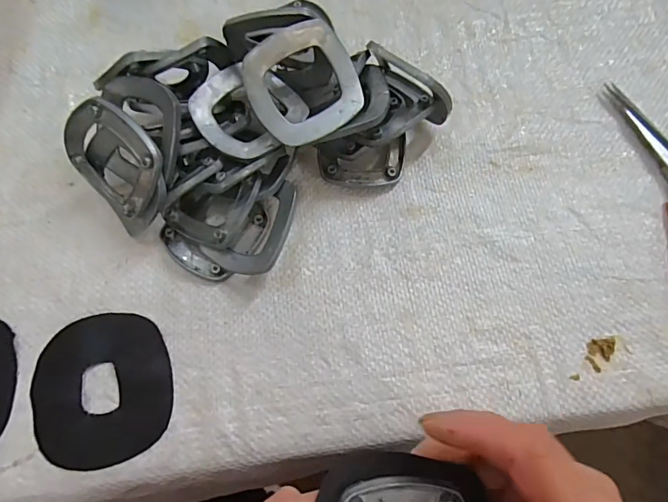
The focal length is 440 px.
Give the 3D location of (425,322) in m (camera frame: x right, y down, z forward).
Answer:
(0.054, 0.042, 0.262)

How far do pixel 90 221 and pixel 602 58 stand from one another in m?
0.37

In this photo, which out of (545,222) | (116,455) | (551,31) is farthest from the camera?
(551,31)

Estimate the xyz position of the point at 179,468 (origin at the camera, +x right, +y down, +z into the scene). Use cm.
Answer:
(-8.4, 11.8, 24.0)

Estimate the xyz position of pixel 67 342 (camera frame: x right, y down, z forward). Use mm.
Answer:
(-156, 53, 257)

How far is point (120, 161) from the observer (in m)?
0.26

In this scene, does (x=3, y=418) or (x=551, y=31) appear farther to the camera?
(x=551, y=31)

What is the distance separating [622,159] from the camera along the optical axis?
289mm

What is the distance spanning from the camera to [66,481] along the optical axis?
237 mm

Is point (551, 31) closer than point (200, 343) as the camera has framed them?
No

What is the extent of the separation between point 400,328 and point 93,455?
183 mm

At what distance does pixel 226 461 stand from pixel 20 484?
0.361 ft

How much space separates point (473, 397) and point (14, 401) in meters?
0.26

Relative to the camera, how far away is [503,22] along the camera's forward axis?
0.32 m

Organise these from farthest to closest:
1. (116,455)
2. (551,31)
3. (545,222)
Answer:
(551,31), (545,222), (116,455)

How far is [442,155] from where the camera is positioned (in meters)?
0.29

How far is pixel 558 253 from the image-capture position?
27.3 cm

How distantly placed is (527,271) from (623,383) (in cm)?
7.9

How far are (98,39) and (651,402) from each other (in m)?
0.43

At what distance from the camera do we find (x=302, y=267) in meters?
0.27

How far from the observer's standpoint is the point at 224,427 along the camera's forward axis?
24.4 cm

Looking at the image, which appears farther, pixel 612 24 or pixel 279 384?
pixel 612 24

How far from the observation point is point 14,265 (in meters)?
0.28
